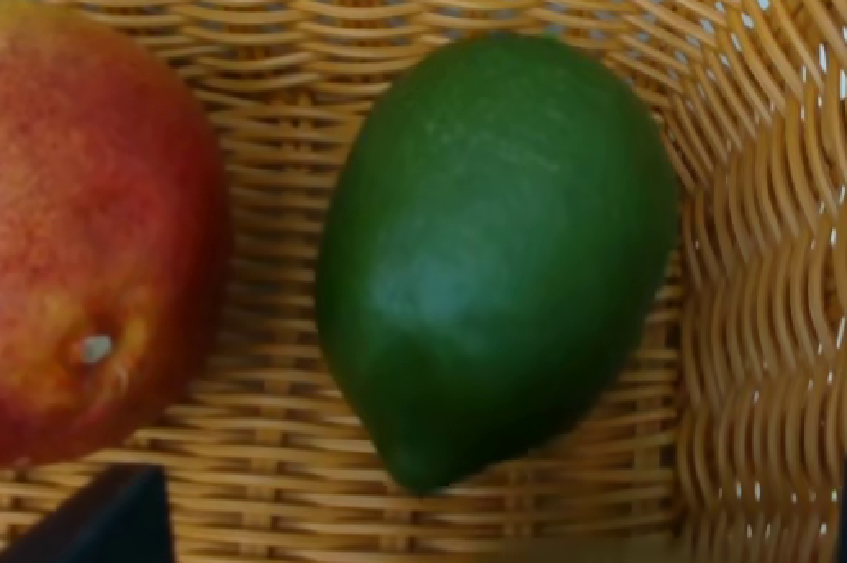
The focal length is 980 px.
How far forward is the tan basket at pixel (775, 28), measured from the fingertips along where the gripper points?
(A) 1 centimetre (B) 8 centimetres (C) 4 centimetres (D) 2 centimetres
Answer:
(B) 8 centimetres
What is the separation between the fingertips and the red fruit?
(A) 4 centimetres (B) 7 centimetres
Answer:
(B) 7 centimetres
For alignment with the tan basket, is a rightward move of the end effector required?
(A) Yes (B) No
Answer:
(A) Yes
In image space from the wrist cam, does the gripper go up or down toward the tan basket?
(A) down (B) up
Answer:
(B) up
